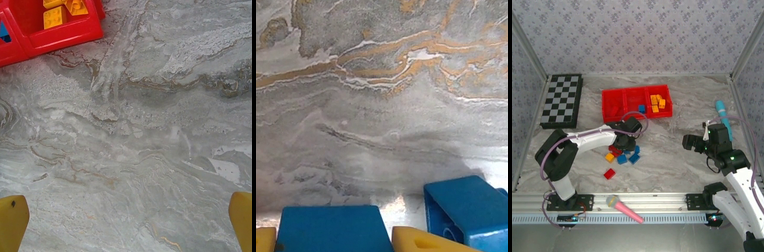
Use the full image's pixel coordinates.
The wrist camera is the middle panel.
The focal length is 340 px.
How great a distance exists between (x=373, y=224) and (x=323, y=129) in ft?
0.108

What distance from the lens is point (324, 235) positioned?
92mm

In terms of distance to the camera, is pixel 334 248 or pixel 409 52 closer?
pixel 334 248

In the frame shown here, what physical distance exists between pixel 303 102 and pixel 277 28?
23mm

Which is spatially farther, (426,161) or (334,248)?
(426,161)

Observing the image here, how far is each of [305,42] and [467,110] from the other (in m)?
0.057

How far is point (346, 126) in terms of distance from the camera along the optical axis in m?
0.109

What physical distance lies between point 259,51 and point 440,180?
0.073 meters

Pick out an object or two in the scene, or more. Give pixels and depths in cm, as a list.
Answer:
- table (394, 41): 10.6 cm

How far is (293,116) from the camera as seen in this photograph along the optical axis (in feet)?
0.342

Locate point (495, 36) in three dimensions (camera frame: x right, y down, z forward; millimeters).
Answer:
(35, -28, 113)

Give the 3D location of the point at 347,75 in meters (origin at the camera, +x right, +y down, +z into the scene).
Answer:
(-0.011, -0.016, 0.105)

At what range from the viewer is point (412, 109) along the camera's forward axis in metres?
0.113

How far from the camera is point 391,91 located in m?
0.110

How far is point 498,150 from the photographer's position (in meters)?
0.123

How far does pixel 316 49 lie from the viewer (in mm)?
101

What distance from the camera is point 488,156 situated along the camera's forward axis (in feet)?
0.402
